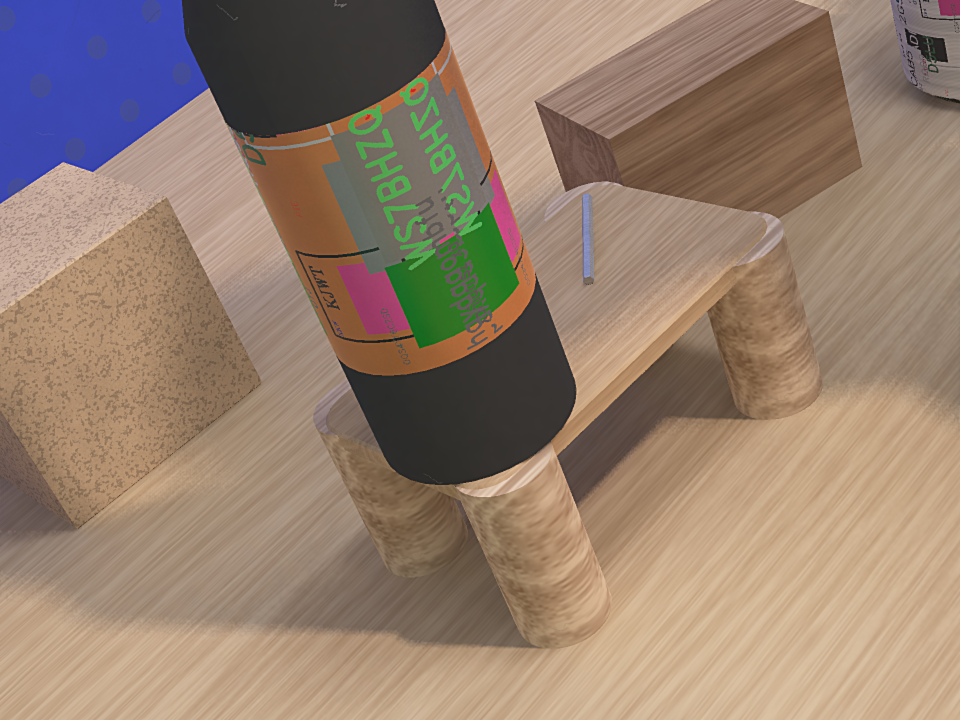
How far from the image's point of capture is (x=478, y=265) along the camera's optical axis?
15.82 inches

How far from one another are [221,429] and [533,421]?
0.22 meters

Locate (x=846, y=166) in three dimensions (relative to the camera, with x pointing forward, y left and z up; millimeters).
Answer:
(609, -143, 75)

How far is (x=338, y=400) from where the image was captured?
0.49 meters

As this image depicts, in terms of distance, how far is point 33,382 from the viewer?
1.846ft

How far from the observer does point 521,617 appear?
0.46m

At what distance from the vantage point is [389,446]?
0.44 meters

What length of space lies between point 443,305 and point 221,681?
0.17 metres

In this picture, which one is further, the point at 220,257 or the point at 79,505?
the point at 220,257

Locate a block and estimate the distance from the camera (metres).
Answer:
[713,110], 0.569 metres

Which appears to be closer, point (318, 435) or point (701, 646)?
point (701, 646)

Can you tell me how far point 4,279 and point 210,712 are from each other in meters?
0.18

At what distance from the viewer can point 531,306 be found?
0.42 m

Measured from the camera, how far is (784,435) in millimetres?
503

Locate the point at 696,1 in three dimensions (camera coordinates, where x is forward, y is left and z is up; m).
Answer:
(0.782, -0.108, 0.179)

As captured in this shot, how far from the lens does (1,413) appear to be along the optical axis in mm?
559

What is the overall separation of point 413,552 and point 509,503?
81mm

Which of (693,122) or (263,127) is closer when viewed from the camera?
(263,127)
